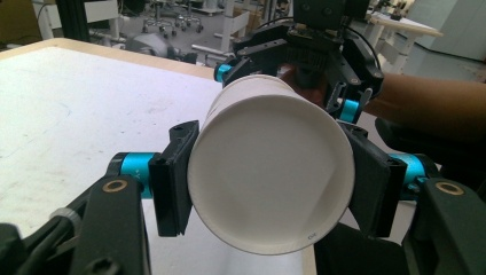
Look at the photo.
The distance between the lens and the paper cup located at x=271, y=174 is 0.08 m.
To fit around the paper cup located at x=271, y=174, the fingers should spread 0.06 m.
